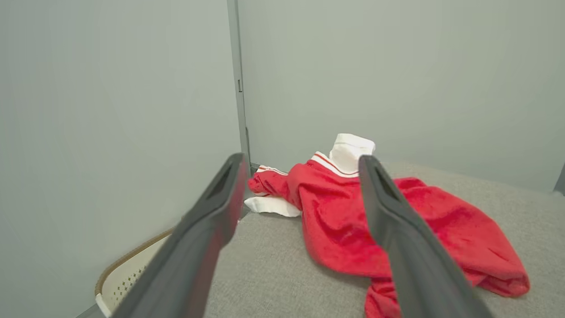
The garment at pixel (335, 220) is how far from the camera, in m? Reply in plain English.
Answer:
The garment at pixel (335, 220) sits 0.324 meters from the camera.
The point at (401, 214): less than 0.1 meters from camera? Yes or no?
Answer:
Yes.
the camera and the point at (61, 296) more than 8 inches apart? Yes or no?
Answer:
Yes.
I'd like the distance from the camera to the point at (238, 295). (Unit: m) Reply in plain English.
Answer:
Measured from the camera, the point at (238, 295) is 0.289 meters away.
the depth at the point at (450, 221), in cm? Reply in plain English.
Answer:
From the viewpoint of this photo, the point at (450, 221) is 30.0 centimeters away.
